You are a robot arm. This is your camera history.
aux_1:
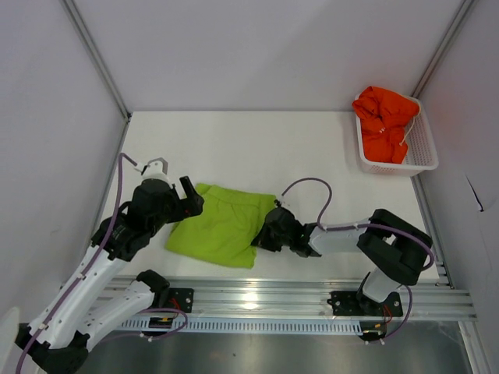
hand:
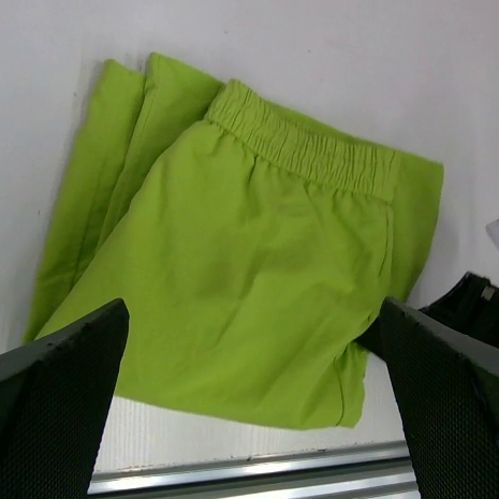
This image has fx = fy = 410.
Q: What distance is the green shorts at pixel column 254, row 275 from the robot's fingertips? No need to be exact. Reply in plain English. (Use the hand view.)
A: Approximately 176 mm.
